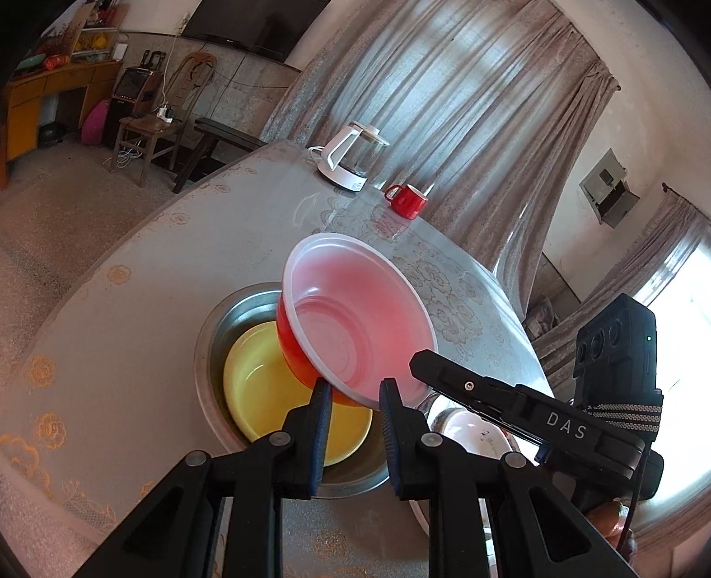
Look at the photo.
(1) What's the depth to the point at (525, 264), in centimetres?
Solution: 195.3 cm
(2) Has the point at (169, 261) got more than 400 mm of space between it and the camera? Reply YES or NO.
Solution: NO
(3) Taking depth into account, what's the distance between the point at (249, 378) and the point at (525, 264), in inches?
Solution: 90.7 in
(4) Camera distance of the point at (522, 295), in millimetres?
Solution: 2040 mm
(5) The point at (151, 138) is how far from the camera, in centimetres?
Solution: 124.8 cm
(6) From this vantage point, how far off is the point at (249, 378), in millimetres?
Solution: 200 mm
